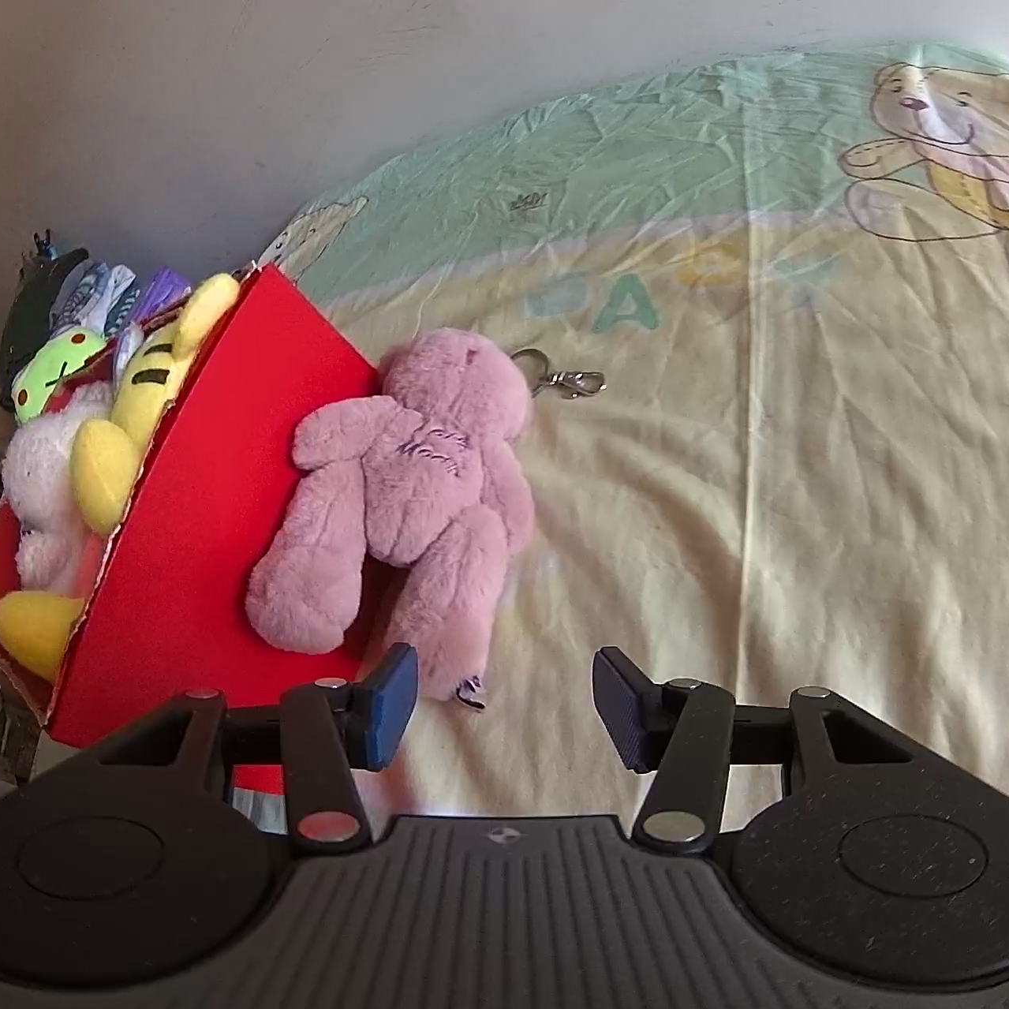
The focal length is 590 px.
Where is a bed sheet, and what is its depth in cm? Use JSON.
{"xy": [846, 286], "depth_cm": 22.3}
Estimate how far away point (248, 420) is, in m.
0.204
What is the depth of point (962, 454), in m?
0.168
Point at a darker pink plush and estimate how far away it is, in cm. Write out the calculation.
Position in the image: (416, 479)
Edge pixels: (308, 472), (527, 537)
Apparent span = sqrt((527 - 308)**2 + (537 - 472)**2) = 228 px
True span ~ 9.1 cm
Depth = focal length * true span / apparent span = 590 * 9.1 / 228 = 23.5 cm
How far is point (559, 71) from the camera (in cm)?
42.3
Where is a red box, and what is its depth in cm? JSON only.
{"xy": [162, 628], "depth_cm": 17.4}
